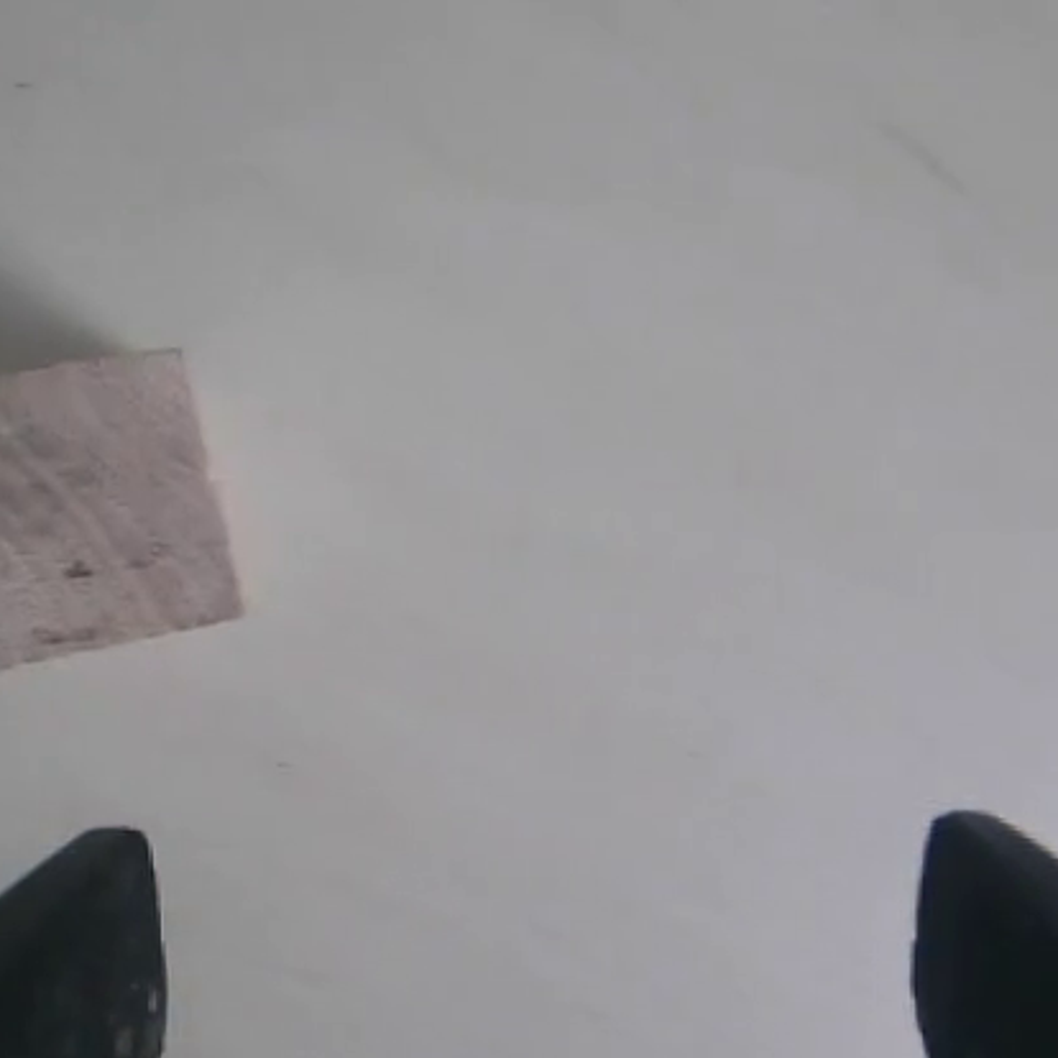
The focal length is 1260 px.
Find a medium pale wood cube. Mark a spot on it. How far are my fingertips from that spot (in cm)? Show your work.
Where the fingertips would meet: at (540, 920), depth ≈ 12.0 cm
Medium pale wood cube: at (65, 517), depth ≈ 21.5 cm
Forward = object depth - fingertip depth = 21.5 - 12.0 = 9.5 cm
Right of the fingertips ≈ -7.9 cm
Down from the fingertips ≈ -4.2 cm
Distance = sqrt(forward^2 + right^2 + down^2) = sqrt(9.5^2 + (-7.9)^2 + (-4.2)^2) = 13.0 cm
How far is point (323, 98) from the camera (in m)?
0.278
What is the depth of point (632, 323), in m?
0.299
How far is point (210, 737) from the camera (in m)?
0.272
